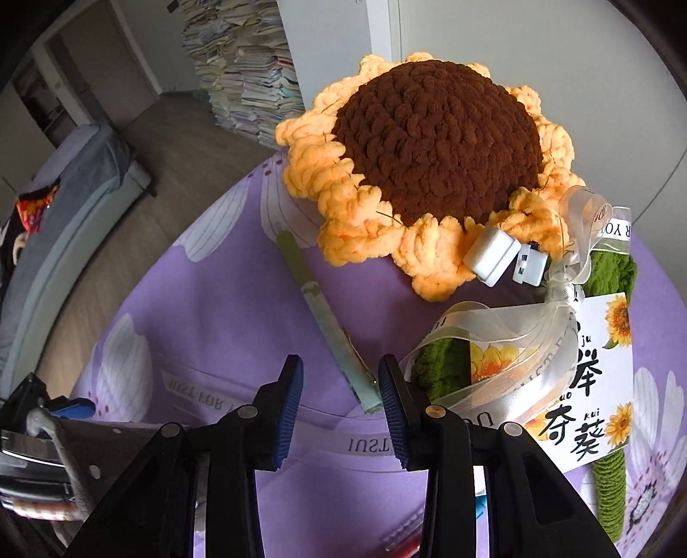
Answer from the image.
(1) How far is the point at (x=367, y=267) from the pale green pen @ (x=326, y=322)?
Solution: Around 4.1cm.
(2) Let me know the depth of the pale green pen @ (x=326, y=322).
Solution: Roughly 14.4cm from the viewpoint.
(3) How far does the point at (x=407, y=312) sit from the point at (x=354, y=125)?
Solution: Estimated: 10.8cm.
(4) Tell me the distance from the viewpoint to the crochet sunflower @ (x=429, y=150).
Solution: 10.5cm from the camera.
(5) Distance between the crochet sunflower @ (x=429, y=150) and the point at (x=180, y=204) please
Solution: I'd say 121.0cm.
(6) From this vantage point, how far off is the point at (x=494, y=342)?
Solution: Around 9.1cm.
